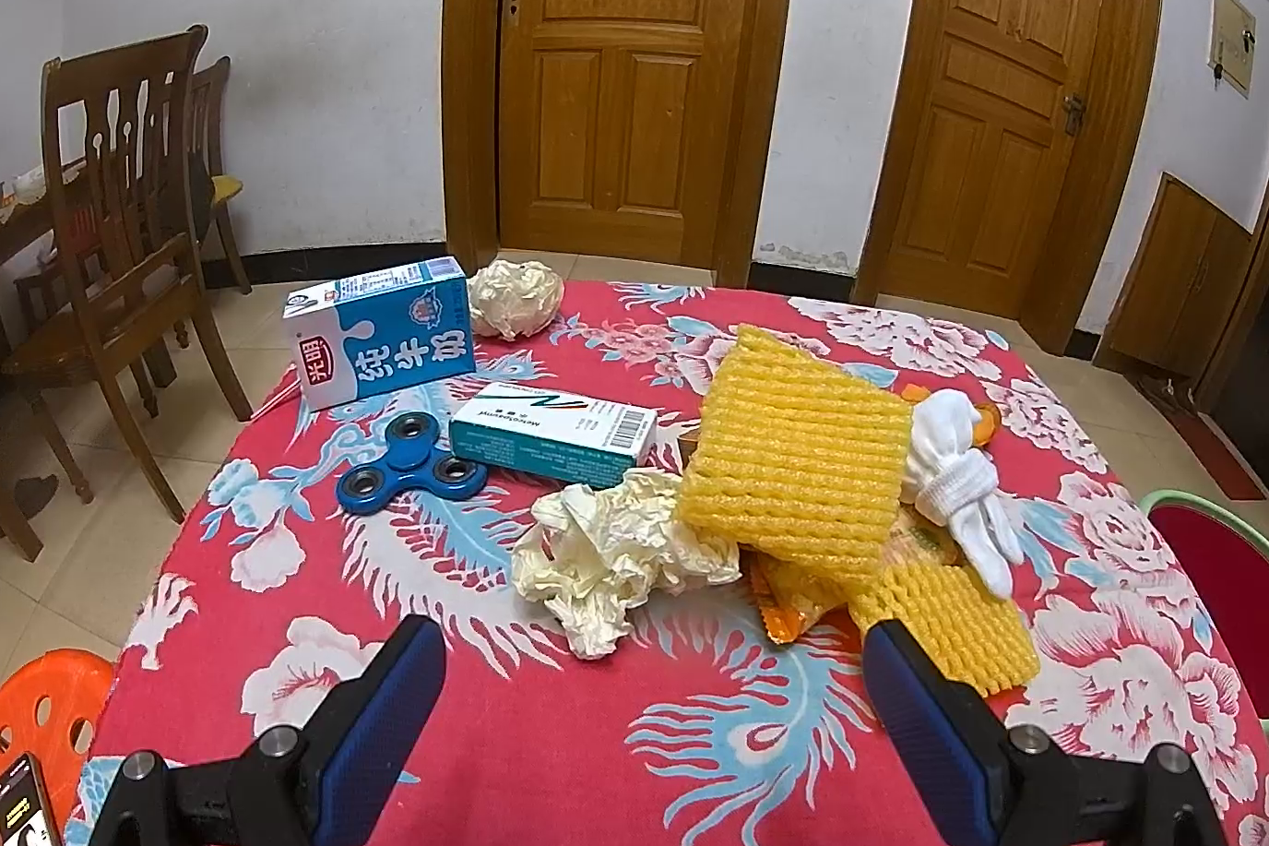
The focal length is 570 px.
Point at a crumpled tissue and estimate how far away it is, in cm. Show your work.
Position in the image: (610, 558)
Opposite edges: (576, 484), (645, 602)
Size in the image = √((645 - 576)² + (602 - 484)²) = 137 px
Actual size ≈ 4.7 cm
Depth = focal length · actual size / size in the image = 570 · 4.7 / 137 = 19.6 cm
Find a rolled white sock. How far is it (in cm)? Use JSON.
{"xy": [955, 484], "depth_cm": 20.5}
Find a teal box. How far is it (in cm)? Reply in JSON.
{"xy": [554, 434], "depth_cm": 24.7}
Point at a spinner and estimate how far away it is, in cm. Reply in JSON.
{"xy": [411, 470], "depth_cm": 24.8}
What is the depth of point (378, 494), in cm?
23.5
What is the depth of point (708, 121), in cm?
157.0
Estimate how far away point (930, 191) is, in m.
1.678
